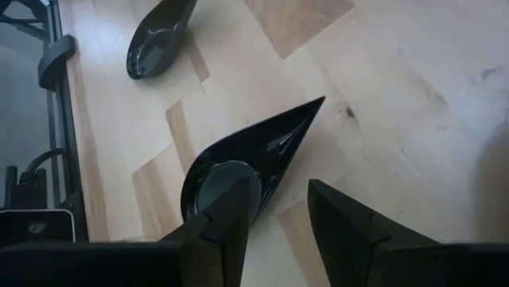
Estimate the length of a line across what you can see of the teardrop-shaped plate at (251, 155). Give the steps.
True size ≈ 3.6 cm
Edge pixels: (220, 140), (282, 174)
Size in pixels = √((282 - 220)² + (174 - 140)²) = 71 px
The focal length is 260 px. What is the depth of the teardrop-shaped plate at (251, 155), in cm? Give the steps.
Depth = focal length × true size / size in pixels = 260 × 3.6 / 71 = 13.2 cm
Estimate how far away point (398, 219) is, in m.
0.106
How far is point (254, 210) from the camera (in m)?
0.128
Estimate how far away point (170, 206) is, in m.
0.168
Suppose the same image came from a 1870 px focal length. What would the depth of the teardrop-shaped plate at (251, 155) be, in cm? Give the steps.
Depth = focal length × true size / size in pixels = 1870 × 3.6 / 71 = 94.8 cm
